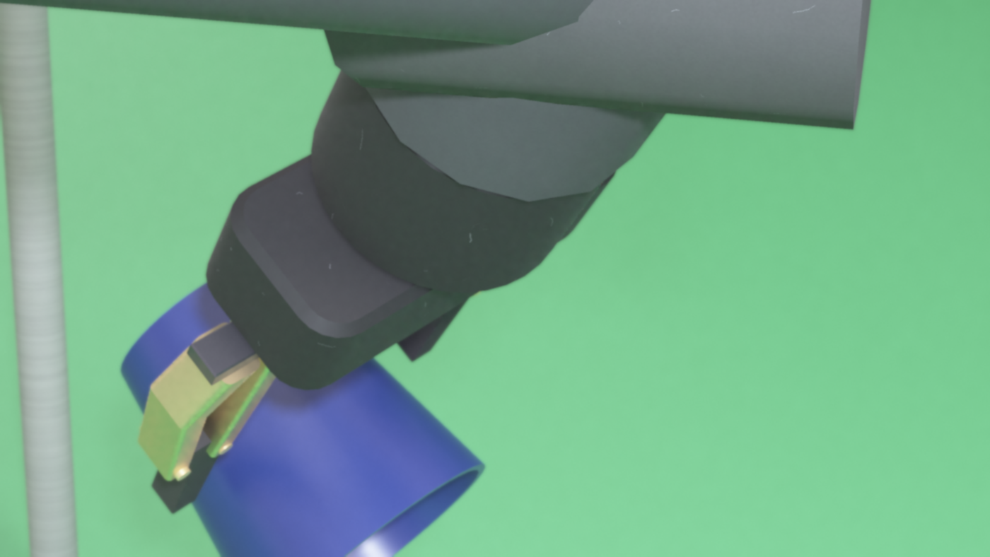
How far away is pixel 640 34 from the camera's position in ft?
1.103

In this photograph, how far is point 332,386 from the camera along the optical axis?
1.878 feet

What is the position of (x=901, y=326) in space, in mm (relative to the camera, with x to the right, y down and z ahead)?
(357, 43, 1582)

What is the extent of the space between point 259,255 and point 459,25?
0.131 m

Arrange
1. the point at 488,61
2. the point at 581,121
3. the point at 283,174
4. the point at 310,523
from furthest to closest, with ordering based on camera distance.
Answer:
the point at 310,523 → the point at 283,174 → the point at 581,121 → the point at 488,61

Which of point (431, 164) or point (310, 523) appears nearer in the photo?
point (431, 164)

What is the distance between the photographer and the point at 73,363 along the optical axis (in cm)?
145.1

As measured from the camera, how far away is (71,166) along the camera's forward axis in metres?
1.963

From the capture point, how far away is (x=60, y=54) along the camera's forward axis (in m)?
2.452

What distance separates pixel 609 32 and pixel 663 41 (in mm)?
10

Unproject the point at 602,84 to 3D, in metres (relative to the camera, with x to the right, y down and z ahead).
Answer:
(0.021, -0.038, 0.352)

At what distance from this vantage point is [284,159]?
201.2 cm

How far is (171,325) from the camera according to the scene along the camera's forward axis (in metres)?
0.579

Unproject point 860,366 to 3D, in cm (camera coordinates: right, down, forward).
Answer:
(30.3, 7.3, 149.4)

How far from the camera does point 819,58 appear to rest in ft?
1.089

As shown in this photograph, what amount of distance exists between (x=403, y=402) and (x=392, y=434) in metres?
0.018

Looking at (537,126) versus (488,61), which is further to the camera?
(537,126)

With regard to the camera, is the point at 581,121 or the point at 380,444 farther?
the point at 380,444

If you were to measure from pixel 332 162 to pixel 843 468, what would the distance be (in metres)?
0.935

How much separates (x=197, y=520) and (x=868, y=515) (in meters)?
0.458

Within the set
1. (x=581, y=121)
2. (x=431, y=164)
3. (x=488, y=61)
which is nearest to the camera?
(x=488, y=61)

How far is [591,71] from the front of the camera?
34.9 centimetres

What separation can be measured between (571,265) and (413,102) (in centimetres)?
131.7
